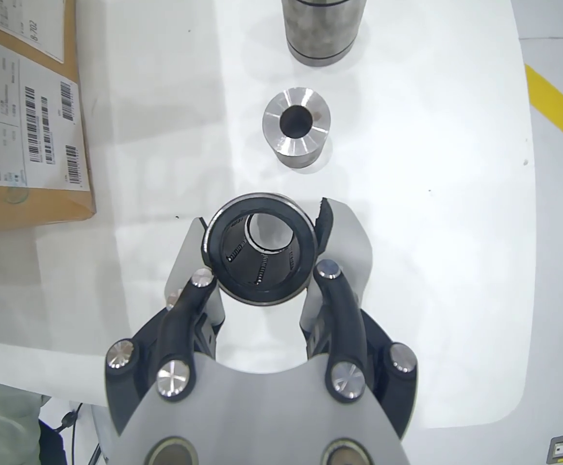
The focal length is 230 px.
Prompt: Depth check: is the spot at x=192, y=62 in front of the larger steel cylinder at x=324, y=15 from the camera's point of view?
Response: nope

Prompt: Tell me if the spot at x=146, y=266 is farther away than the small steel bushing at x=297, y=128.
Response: yep

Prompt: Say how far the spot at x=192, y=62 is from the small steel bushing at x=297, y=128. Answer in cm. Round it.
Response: 12 cm

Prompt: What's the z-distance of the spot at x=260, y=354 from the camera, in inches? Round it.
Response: 8 in

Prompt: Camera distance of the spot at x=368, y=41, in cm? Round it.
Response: 16 cm

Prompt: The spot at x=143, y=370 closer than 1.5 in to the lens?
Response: nope

